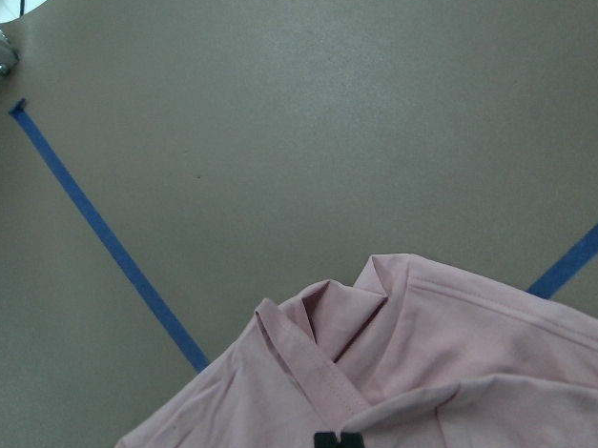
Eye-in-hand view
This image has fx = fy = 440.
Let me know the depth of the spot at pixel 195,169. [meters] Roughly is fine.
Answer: 0.29
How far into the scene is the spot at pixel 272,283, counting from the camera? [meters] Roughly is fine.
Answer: 0.26
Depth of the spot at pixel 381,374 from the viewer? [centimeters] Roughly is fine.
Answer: 23
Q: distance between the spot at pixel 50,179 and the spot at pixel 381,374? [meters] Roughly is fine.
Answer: 0.27
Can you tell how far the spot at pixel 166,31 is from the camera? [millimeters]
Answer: 317
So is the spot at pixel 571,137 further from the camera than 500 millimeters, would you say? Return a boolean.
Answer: False
